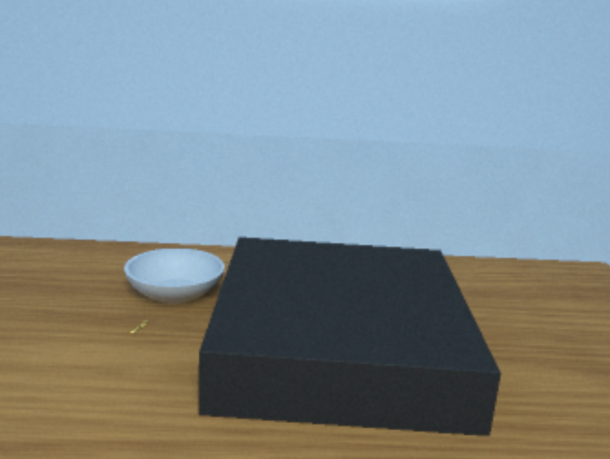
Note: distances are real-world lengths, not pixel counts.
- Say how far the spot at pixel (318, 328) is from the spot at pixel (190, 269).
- 0.240 m.
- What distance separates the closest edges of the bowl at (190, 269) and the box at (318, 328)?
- 0.010 m.
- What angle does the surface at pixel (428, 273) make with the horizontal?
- 0°.
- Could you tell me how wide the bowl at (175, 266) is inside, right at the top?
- 0.094 m.
